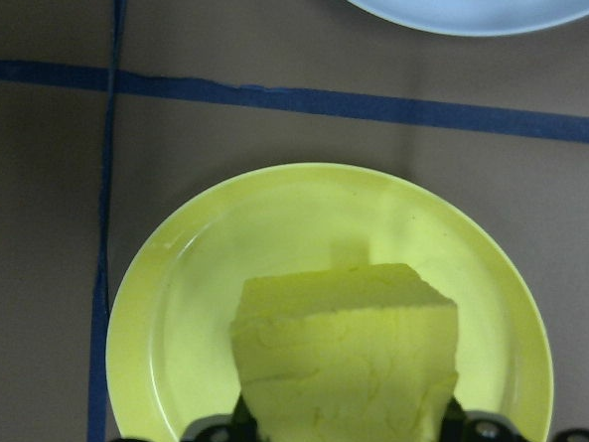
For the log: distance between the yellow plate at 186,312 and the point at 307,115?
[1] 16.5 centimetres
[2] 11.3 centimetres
2
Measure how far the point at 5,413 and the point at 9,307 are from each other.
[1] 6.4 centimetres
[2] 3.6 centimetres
1
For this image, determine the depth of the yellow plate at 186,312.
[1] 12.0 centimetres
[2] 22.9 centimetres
2
